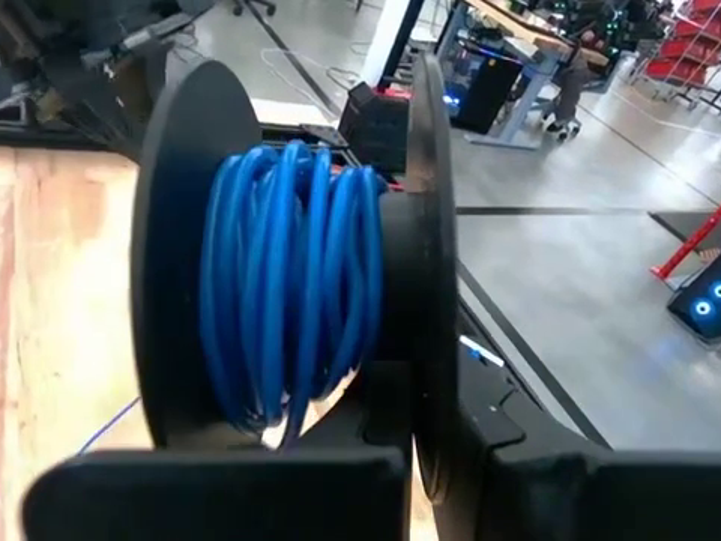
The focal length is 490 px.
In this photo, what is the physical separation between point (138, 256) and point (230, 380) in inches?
1.15

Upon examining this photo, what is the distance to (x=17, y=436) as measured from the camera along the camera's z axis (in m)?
0.322

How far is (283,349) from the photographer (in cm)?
8.8

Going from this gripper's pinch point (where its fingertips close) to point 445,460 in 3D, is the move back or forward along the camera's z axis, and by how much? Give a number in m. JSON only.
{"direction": "back", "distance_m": 0.032}

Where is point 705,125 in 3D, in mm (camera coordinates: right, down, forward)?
(3717, -1562, 5079)

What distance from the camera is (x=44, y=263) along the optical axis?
0.427 metres

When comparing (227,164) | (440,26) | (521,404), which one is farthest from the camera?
(440,26)

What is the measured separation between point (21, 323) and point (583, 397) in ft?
5.935

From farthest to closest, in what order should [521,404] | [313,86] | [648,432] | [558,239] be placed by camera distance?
[313,86] → [558,239] → [648,432] → [521,404]

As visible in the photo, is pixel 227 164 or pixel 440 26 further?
pixel 440 26

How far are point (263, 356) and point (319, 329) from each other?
1.1 centimetres

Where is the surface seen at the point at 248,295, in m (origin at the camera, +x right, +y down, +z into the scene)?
(-0.020, 0.004, 0.085)

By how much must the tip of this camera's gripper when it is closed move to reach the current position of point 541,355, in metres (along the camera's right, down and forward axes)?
(0.688, 0.310, 1.750)

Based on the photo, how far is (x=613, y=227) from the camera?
2.965 metres

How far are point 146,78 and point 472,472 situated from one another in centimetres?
31.8

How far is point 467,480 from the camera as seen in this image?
6.7 cm

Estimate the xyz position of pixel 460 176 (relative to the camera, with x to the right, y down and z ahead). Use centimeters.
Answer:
(57.7, -54.2, 277.8)

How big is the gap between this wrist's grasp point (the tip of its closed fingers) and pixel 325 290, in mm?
31

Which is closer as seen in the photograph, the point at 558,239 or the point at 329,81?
the point at 558,239

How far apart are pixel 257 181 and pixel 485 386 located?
0.192 feet

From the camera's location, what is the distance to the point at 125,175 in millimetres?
553

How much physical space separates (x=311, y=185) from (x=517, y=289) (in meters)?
2.165

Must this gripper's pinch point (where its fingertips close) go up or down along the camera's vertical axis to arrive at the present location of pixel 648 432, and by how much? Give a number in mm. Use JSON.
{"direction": "down", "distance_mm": 574}

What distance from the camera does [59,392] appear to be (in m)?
0.351

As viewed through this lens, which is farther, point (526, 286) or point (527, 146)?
point (527, 146)

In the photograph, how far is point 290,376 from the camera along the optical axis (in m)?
0.091

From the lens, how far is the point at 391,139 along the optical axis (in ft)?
7.706
